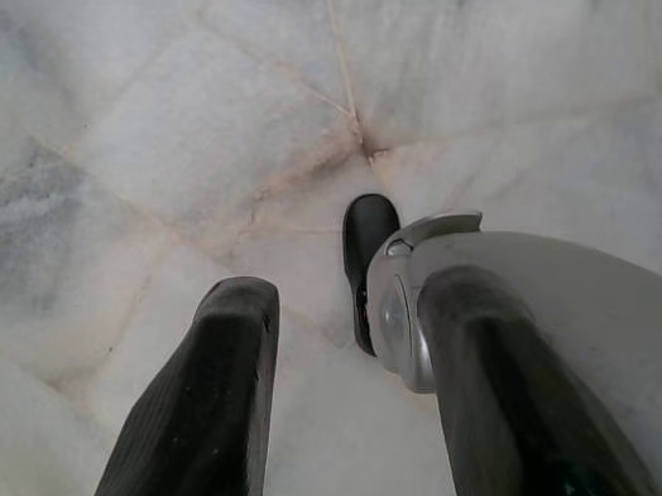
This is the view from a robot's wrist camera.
From where the picture was taken, the spot at pixel <219, 192> is about 614 millimeters away.
Relative to the camera, the spot at pixel <298, 52> sits at a depth of 606 millimeters.
The camera sees the spot at pixel <114, 64> at a depth of 603 millimeters.
Along the camera's viewing axis, the spot at pixel <292, 472> is 634 millimeters out.
The distance between the camera and the spot at pixel <372, 72> comes out to 610 millimeters.
Measured in 3D, the distance from the spot at pixel <298, 52> to the spot at pixel <13, 97> is 346 millimeters.
The depth of the spot at pixel <13, 97> is 604 millimeters.
